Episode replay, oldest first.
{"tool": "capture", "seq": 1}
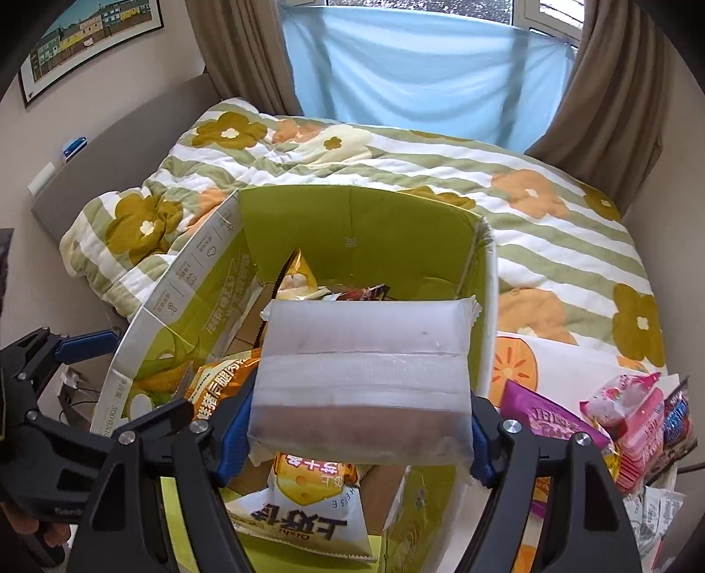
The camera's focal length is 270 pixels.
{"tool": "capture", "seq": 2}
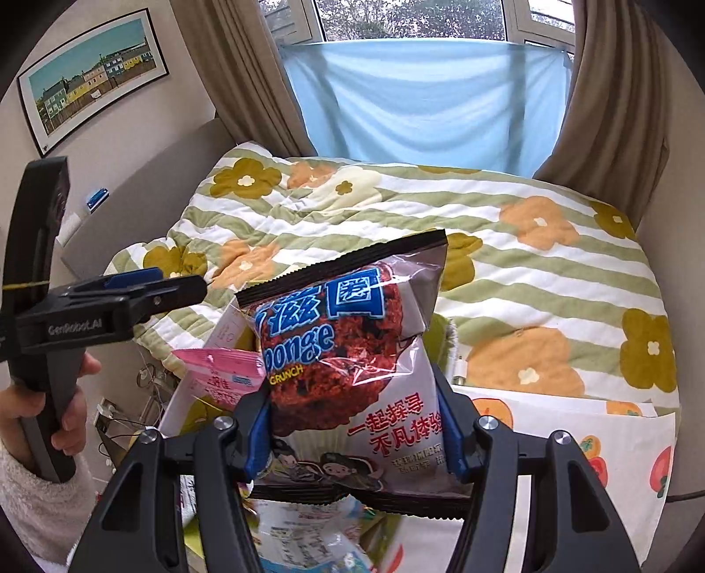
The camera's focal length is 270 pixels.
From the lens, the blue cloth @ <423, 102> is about 0.925 m away.
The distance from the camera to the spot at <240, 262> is 0.808 m.
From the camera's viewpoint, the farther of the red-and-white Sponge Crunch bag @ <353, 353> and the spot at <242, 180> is the spot at <242, 180>.
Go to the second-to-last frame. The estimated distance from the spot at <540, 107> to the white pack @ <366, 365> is 1.376 m.
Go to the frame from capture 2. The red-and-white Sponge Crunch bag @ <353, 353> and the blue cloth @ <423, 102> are 1.257 m apart.
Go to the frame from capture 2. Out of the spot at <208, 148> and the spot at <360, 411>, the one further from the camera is the spot at <208, 148>.
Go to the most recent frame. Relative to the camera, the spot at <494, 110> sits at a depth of 0.832 m.
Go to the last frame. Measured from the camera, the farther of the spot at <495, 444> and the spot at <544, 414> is the spot at <544, 414>.
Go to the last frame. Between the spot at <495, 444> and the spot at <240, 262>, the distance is 0.862 m.
